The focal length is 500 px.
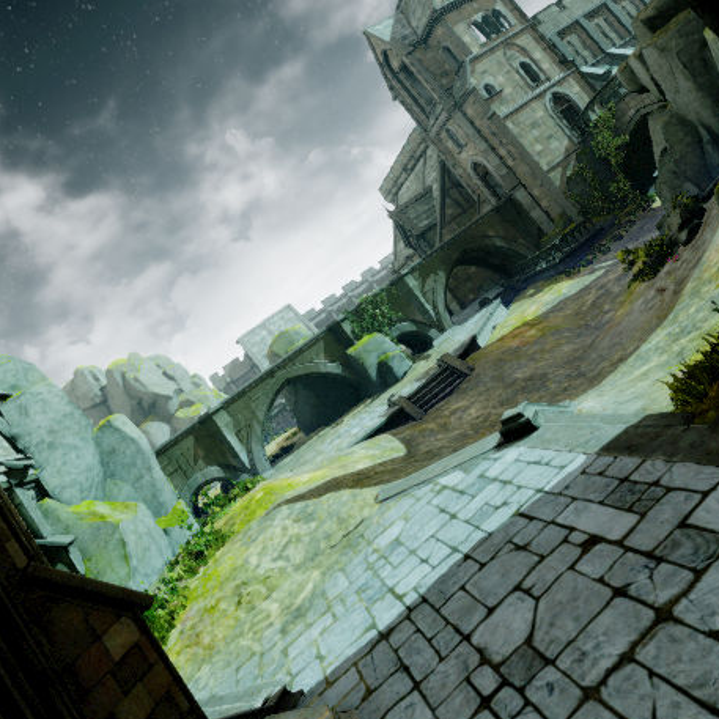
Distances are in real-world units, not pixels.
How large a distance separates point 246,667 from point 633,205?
32.8 m

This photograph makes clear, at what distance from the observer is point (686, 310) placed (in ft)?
38.9

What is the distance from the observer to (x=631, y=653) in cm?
456

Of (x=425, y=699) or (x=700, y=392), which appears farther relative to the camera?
(x=700, y=392)

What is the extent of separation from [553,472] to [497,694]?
3.63 meters

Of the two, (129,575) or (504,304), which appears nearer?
(129,575)

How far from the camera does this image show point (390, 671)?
635 cm

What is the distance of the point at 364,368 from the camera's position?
29.5 metres

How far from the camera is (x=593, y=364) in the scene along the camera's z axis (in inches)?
596

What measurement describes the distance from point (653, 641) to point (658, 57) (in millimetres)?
15839

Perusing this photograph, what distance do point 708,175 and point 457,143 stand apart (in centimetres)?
2409

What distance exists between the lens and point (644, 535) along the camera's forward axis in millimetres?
5636

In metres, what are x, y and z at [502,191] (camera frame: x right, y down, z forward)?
(10.97, -13.23, 38.92)

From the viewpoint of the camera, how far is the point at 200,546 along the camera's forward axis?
50.8 ft

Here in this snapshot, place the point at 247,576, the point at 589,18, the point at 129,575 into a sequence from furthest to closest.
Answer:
the point at 589,18 > the point at 129,575 > the point at 247,576

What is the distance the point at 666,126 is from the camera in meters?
15.6

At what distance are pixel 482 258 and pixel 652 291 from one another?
74.0ft

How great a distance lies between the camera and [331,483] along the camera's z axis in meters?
15.2

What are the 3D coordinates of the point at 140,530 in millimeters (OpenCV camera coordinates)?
(-6914, 5292, 15944)

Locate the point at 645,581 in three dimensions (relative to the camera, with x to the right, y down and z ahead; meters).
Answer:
(2.56, 1.96, 5.11)

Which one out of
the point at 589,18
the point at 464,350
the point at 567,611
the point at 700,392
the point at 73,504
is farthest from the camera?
the point at 589,18

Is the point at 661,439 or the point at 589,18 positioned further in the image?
the point at 589,18

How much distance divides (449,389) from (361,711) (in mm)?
16438
